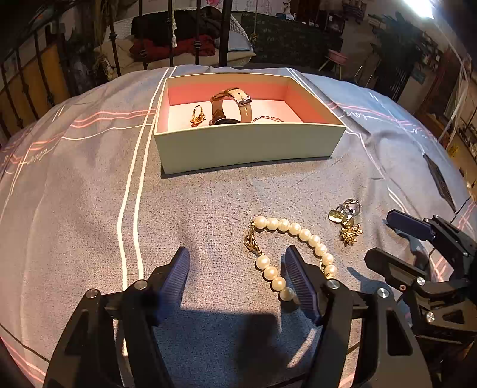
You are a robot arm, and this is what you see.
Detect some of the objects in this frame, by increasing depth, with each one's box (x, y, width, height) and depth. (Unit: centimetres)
1. white pearl bracelet: [244, 216, 93, 87], 11.4 cm
2. open jewelry box: [154, 73, 192, 101], 13.9 cm
3. silver ring: [343, 199, 19, 17], 15.1 cm
4. brown leather watch: [209, 87, 43, 38], 16.2 cm

